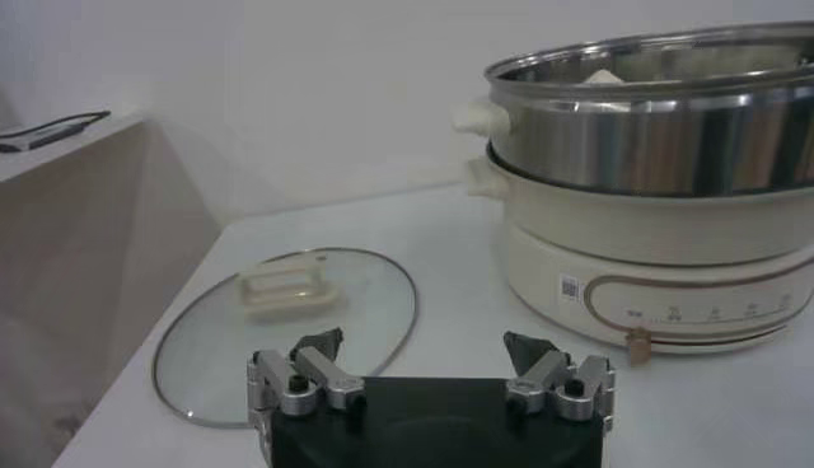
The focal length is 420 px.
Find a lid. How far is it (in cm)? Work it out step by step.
Position in the image: (312, 291)
Opposite edges: (153, 385), (411, 281)
Span in pixels = √((411 − 153)² + (385 − 281)²) = 278 px
Real span ≈ 28.0 cm
Depth = focal length × real span / span in pixels = 420 × 28.0 / 278 = 42.3 cm
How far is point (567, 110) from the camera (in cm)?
28.0
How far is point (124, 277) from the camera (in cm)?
80.5
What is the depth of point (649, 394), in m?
0.32
